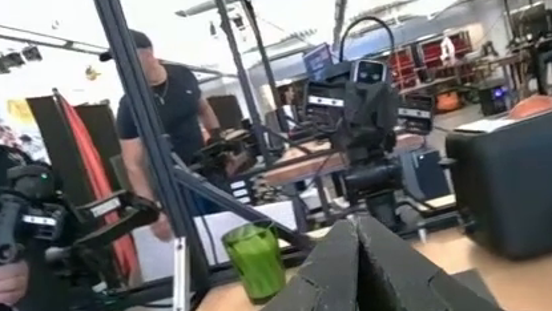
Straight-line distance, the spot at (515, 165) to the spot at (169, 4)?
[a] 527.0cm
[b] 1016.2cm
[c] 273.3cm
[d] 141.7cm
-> [a]
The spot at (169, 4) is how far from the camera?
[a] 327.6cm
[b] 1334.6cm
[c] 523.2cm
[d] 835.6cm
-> [c]
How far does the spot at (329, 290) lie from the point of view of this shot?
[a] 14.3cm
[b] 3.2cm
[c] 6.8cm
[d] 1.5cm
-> [c]
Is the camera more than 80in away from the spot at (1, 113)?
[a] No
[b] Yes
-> [b]
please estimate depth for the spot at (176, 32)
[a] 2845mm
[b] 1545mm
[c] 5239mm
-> [c]
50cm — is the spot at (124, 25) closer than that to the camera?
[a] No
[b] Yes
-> [a]
